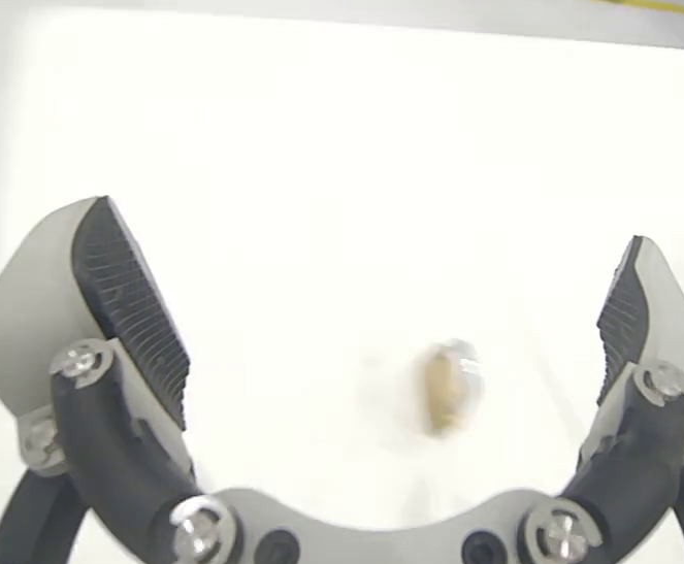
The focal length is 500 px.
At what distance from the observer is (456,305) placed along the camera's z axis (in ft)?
1.130

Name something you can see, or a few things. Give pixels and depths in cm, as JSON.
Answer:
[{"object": "lock", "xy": [448, 389], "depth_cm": 28.5}]

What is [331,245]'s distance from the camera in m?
0.348

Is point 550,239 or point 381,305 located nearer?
point 381,305

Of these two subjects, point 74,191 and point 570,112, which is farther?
point 570,112

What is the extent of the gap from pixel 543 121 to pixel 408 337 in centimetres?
29.6

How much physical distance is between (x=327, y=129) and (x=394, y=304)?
0.164m

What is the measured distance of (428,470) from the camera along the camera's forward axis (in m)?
0.290

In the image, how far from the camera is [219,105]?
39.0 cm

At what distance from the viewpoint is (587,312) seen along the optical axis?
1.191ft

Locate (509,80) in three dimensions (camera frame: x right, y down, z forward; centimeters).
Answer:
(18.1, -21.7, 49.7)

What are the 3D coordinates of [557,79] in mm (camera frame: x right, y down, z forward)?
(246, -230, 517)

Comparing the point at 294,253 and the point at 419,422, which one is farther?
the point at 294,253

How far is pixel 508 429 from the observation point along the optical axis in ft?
1.016

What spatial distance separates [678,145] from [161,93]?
539mm

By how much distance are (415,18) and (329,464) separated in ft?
6.472

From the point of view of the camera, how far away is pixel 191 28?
0.429m

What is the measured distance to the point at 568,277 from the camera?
0.376m
